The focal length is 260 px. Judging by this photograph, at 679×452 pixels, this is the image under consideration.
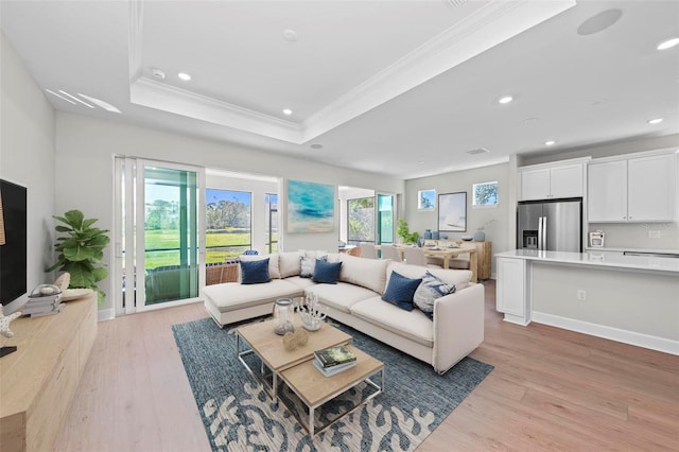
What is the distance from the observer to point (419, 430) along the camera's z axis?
5.46ft

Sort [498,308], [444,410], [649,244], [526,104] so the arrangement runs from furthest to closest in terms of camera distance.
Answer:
[649,244]
[498,308]
[526,104]
[444,410]

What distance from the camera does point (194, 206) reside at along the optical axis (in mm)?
4246

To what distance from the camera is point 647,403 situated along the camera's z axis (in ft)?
6.25

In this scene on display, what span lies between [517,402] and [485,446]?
1.89ft

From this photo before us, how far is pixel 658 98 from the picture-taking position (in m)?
2.94

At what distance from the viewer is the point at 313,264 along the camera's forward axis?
4.20 metres

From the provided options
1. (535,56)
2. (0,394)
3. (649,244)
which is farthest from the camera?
(649,244)

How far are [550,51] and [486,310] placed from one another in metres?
3.29

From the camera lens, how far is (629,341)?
9.25ft

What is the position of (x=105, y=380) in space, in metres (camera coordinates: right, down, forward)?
(-1.95, 1.29, 2.18)

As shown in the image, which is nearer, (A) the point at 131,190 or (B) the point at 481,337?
(B) the point at 481,337

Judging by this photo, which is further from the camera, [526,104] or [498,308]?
[498,308]

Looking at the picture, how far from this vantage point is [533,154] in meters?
5.20

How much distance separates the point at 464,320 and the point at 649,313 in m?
2.13

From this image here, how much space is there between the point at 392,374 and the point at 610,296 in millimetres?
2724

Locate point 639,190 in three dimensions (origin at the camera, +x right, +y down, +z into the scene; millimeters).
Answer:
(4734, -561, 4129)

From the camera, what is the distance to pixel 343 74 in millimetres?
2820

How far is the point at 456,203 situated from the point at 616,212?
297cm

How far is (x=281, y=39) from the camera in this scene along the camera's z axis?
7.53 feet

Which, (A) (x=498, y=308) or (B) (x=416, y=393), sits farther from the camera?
(A) (x=498, y=308)

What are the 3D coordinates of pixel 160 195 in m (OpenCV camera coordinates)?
(-2.73, -0.46, 3.99)

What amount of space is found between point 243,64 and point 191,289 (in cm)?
343
